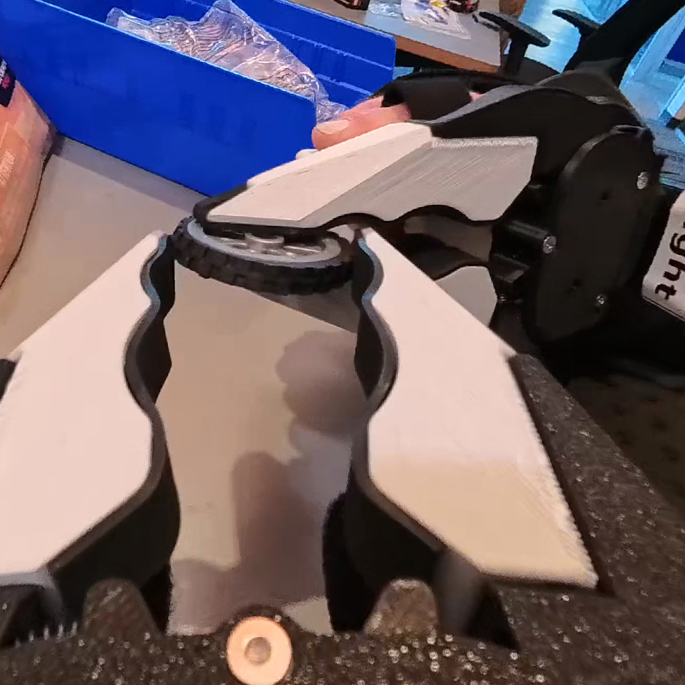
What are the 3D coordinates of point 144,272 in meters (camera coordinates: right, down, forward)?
(-0.041, -0.015, 0.108)

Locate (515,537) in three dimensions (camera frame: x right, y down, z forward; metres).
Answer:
(0.019, 0.022, 0.071)

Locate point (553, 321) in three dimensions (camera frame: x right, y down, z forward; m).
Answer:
(0.070, -0.009, 0.202)

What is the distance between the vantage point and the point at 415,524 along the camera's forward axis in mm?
70

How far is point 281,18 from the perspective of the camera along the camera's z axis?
495 millimetres

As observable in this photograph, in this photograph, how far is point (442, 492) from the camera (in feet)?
0.244

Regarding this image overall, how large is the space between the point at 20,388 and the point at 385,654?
0.063 metres

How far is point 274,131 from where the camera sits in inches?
13.69

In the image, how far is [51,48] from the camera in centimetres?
35.6

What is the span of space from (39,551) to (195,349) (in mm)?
246

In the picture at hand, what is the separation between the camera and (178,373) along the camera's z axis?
288mm

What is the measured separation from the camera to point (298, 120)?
337 mm

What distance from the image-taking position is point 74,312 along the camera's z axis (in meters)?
0.096

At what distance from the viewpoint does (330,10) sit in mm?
1492
